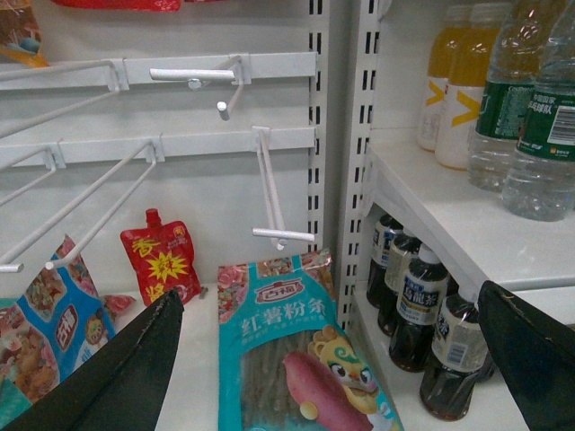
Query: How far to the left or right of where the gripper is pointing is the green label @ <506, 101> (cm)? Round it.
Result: 20 cm to the right
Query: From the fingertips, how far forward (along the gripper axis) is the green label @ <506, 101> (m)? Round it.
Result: About 0.30 m
